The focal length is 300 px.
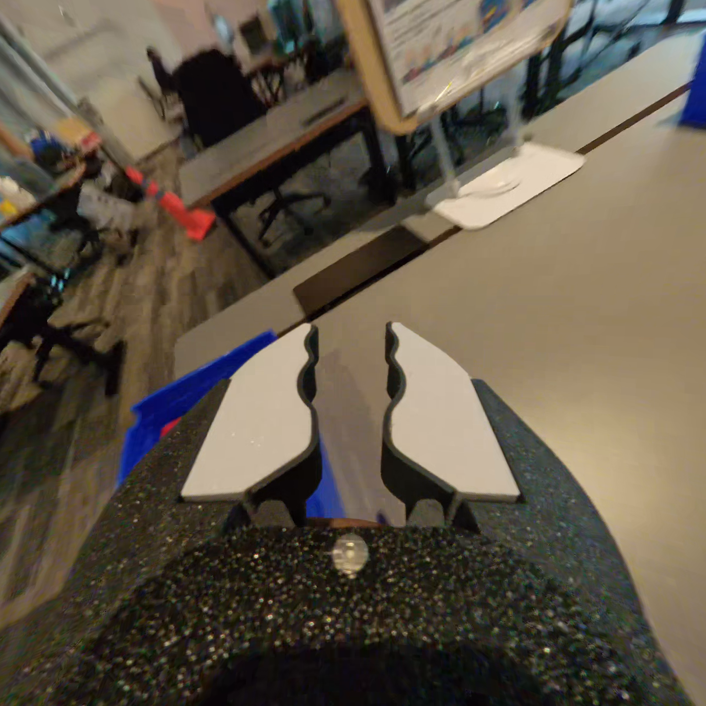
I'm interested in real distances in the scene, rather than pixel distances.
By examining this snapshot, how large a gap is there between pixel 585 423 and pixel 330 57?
2804 mm

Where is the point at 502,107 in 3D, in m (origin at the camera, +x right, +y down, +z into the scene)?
(1.164, -1.911, 2.306)

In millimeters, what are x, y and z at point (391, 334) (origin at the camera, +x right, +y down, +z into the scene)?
(16, -7, 120)

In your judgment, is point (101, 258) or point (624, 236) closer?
point (624, 236)

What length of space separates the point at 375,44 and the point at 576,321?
0.445 metres

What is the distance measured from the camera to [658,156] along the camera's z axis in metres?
0.446

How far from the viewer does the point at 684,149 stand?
437 mm

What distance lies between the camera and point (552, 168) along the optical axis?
1.665 ft

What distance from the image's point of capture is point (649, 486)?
250mm

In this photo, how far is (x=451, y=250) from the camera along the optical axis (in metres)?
0.487

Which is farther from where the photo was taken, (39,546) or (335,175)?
(335,175)

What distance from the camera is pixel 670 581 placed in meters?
0.218

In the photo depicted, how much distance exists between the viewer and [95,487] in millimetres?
1585

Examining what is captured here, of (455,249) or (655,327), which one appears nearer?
(655,327)

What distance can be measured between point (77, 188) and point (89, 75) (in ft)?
11.963

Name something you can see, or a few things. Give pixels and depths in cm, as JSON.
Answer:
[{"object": "blue bin", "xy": [184, 389], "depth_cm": 39.0}]

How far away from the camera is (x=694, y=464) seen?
24.7 cm

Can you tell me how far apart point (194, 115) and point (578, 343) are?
2.871m
